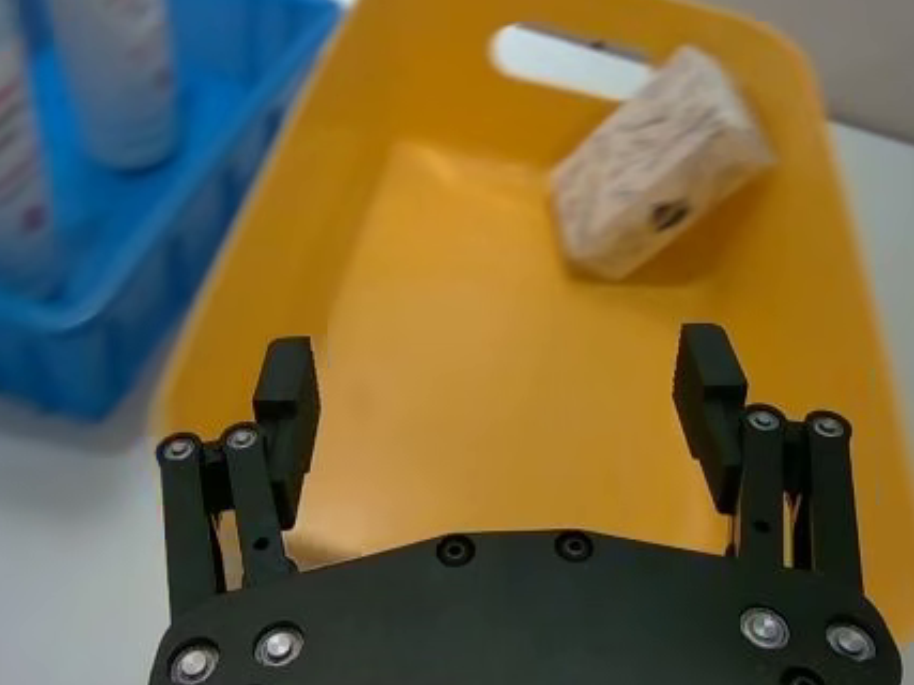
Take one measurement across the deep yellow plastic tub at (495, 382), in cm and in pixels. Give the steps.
Physical span ≈ 20.4 cm
Opposite edges: (231, 238), (874, 317)
Apparent span = √((874 − 231)² + (317 − 238)²) = 648 px
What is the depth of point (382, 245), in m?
0.407
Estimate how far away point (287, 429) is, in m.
0.161
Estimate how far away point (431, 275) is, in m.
0.401
